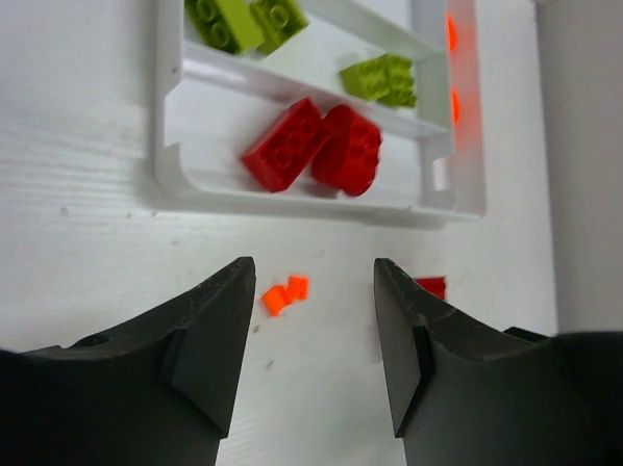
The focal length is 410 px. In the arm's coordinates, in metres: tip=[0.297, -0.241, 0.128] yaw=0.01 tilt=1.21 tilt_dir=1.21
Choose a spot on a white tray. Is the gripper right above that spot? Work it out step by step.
White tray: at (219, 99)
Spot straight below the gripper: (182, 277)
Gap right in the image: about 0.013 m
Gap up in the image: about 0.112 m
Image right, in the arm's axes = (cos(yaw), sin(yaw)) = (cos(0.01), sin(0.01)) = (1.000, 0.010)
Image up, in the arm's axes = (-sin(yaw), cos(yaw)) = (-0.010, 1.000)
Move = gap right * image right + gap up * image up = 0.013 * (1.000, 0.010) + 0.112 * (-0.010, 1.000) = (0.012, 0.112) m
New position = tip + move = (0.297, -0.241) + (0.012, 0.112) = (0.309, -0.129) m
Distance to move = sqrt(0.012^2 + 0.112^2) = 0.113 m
Lined up (within 0.02 m)? 0.113 >= 0.02, so no
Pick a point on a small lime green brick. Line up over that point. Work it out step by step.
Small lime green brick: at (365, 78)
Spot straight below the gripper: (182, 277)
Gap right in the image: about 0.128 m
Gap up in the image: about 0.161 m
Image right, in the arm's axes = (cos(yaw), sin(yaw)) = (cos(0.01), sin(0.01)) = (1.000, 0.010)
Image up, in the arm's axes = (-sin(yaw), cos(yaw)) = (-0.010, 1.000)
Move = gap right * image right + gap up * image up = 0.128 * (1.000, 0.010) + 0.161 * (-0.010, 1.000) = (0.126, 0.162) m
New position = tip + move = (0.297, -0.241) + (0.126, 0.162) = (0.423, -0.079) m
Distance to move = sqrt(0.126^2 + 0.162^2) = 0.205 m
Lined up before the move (within 0.02 m)? 0.205 >= 0.02, so no
